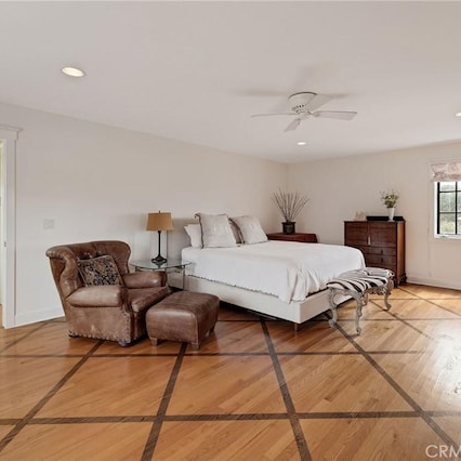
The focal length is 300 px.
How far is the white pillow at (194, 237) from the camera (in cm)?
462.1
